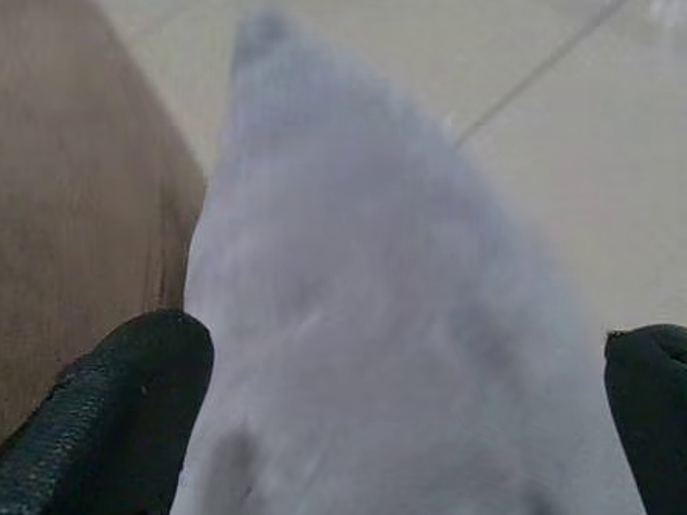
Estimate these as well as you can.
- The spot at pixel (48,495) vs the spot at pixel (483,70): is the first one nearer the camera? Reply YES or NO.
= YES
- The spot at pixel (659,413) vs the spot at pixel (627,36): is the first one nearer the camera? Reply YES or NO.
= YES
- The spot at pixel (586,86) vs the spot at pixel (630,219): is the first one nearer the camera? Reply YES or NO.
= NO
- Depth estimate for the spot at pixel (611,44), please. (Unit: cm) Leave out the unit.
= 70.2
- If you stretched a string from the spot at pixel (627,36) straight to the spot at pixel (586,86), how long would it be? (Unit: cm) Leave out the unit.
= 8.9
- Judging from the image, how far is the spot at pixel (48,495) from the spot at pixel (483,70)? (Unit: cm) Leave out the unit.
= 72.6
